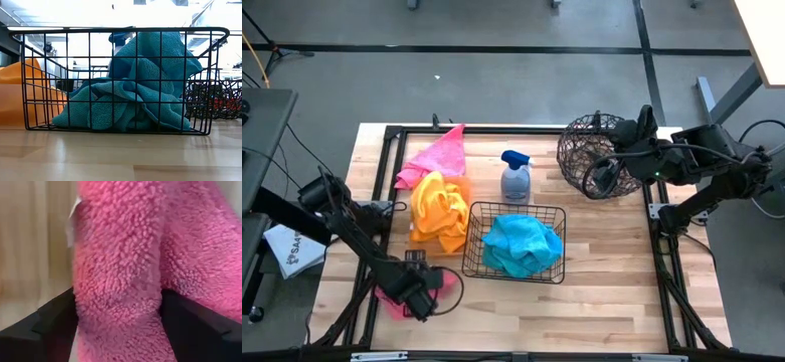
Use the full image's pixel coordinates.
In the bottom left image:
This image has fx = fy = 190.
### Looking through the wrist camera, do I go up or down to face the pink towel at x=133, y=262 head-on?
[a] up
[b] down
a

